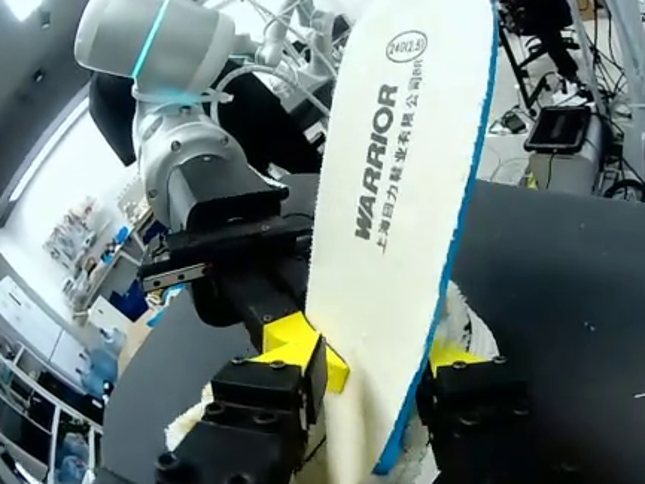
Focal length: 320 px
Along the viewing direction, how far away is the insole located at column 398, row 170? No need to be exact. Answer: From the lens, the insole located at column 398, row 170 is about 10 cm away.
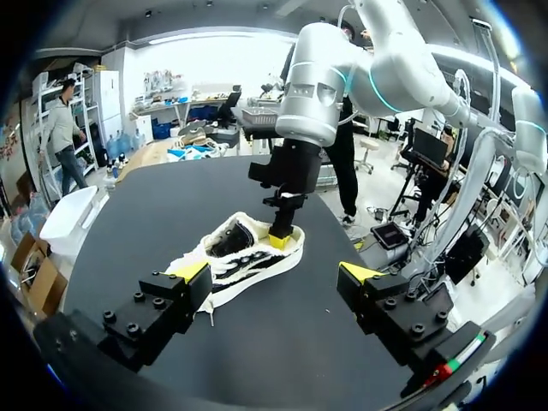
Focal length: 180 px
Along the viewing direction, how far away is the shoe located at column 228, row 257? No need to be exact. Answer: From the lens, the shoe located at column 228, row 257 is about 23 cm away.
